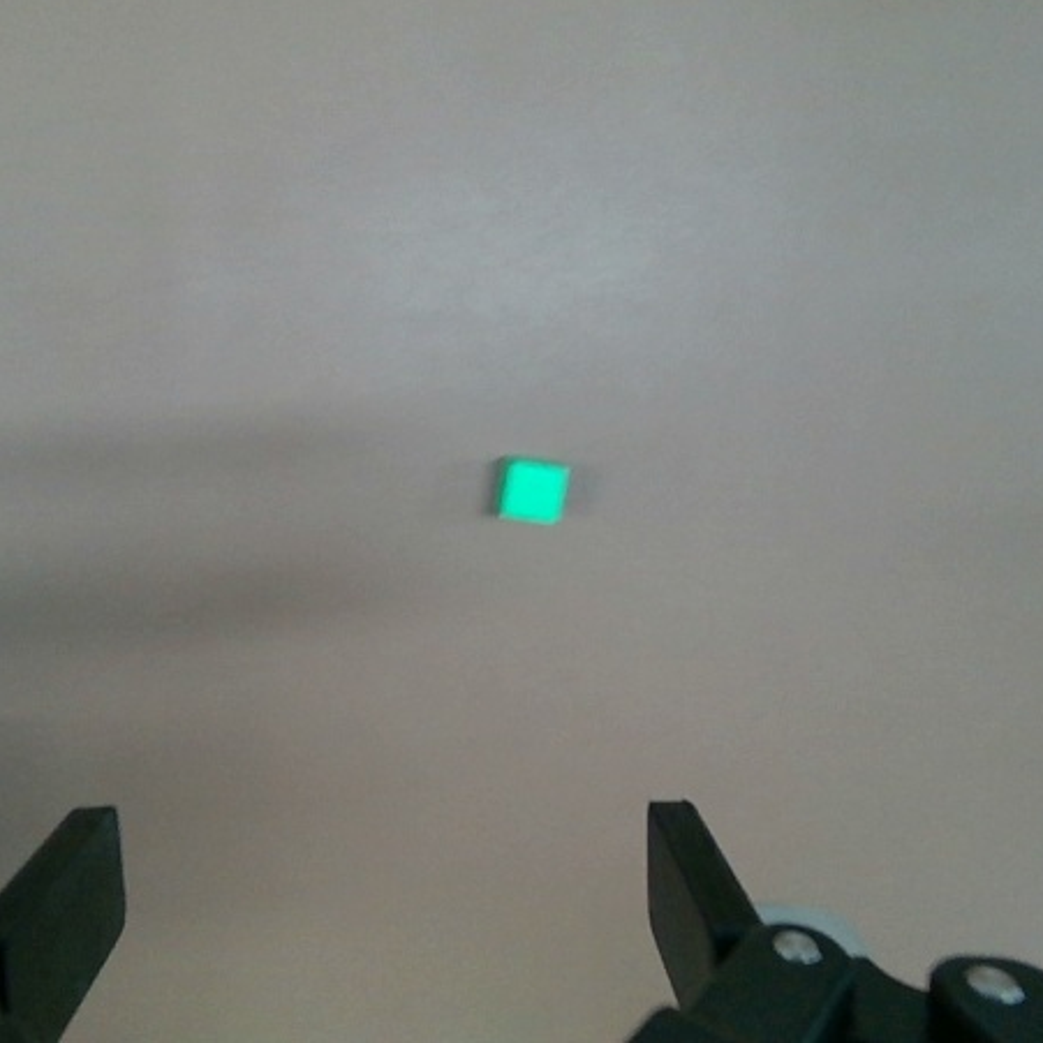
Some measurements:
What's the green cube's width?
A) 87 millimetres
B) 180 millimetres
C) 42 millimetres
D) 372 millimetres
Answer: C)
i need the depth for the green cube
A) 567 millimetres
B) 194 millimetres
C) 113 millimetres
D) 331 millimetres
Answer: A)
